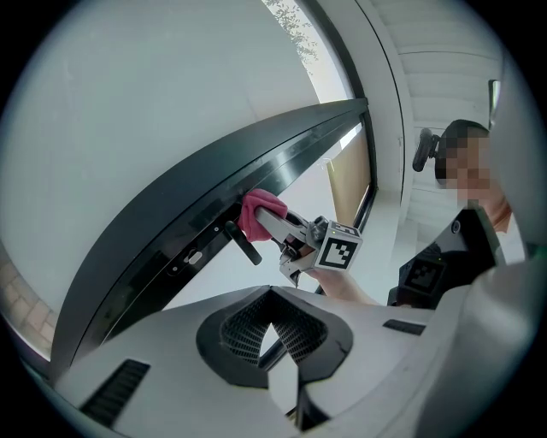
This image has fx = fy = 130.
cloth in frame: Yes.
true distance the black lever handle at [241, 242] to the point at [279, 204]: 10.2 centimetres.
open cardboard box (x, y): Open cardboard box not found.
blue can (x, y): Not in this picture.
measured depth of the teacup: Not in frame.
